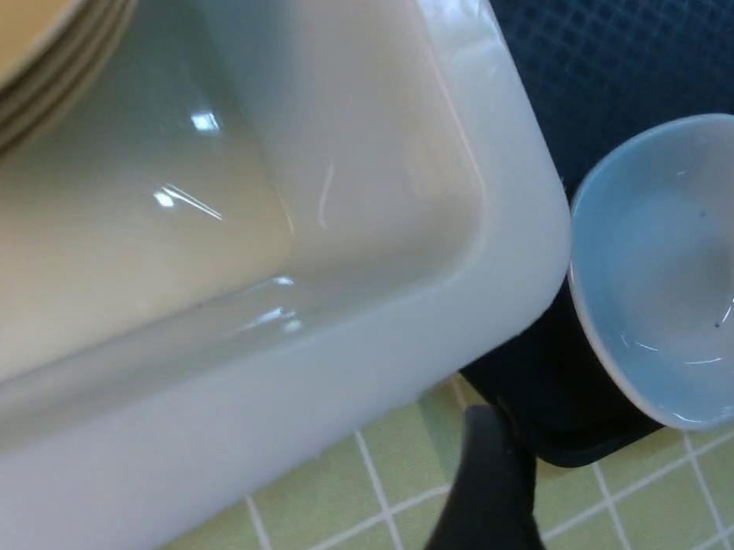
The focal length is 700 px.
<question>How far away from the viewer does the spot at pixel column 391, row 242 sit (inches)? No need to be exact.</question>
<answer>8</answer>
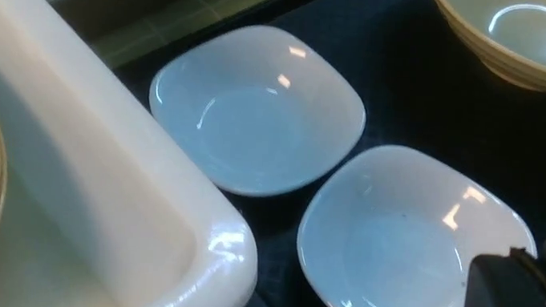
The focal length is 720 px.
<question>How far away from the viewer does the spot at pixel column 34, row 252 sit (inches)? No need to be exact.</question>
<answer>17</answer>
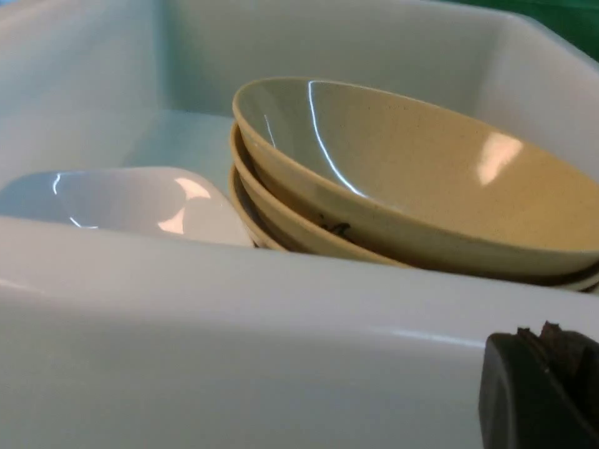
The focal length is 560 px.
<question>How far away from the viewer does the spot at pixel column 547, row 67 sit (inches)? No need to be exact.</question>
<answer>18</answer>
